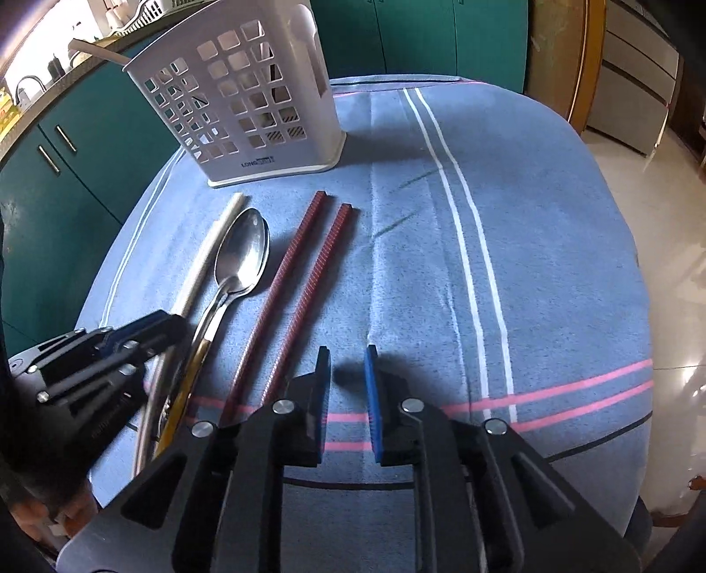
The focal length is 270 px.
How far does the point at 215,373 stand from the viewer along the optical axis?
14.3cm

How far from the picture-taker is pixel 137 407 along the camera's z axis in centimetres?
7.8

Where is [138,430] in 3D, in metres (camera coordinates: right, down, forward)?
(-0.142, 0.097, 0.122)

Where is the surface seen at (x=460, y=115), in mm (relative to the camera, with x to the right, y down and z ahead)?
(110, -169, 213)

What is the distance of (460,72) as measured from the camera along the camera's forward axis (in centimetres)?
113.5

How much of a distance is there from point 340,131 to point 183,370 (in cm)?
23.0

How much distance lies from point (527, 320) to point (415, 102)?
0.245 m

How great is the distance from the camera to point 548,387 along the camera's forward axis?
0.344 ft

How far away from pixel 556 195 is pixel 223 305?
9.99 inches

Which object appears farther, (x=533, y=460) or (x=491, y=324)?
(x=491, y=324)

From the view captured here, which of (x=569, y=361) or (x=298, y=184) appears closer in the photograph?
(x=569, y=361)

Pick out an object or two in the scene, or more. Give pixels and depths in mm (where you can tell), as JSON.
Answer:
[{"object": "white utensil caddy", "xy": [247, 110], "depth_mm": 157}, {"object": "table", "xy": [552, 229], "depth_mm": 145}, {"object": "glossy tiled floor", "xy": [662, 212]}]

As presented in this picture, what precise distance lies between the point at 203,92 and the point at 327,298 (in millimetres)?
175

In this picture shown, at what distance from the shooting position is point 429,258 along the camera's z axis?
154mm

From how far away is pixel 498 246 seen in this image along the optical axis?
14.8 centimetres

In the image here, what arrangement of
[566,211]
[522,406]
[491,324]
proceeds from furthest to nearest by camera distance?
1. [566,211]
2. [491,324]
3. [522,406]

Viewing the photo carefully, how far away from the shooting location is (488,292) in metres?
0.136

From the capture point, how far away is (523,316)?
12.5 centimetres
